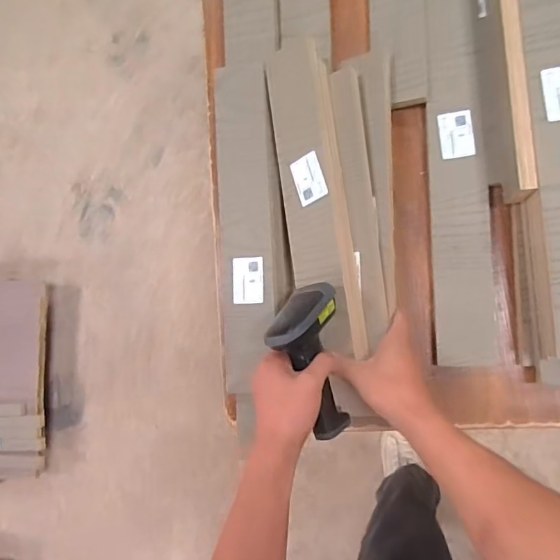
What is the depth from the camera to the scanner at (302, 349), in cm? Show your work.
Edges: (301, 287), (320, 440)
Physical size across the line of sight: about 17.2 cm
Size in the image = sqrt((320 - 301)^2 + (440 - 287)^2) = 154 px
Focal length: about 480 px
Distance = focal length * physical size / size in the image = 480 * 17.2 / 154 = 53.6 cm
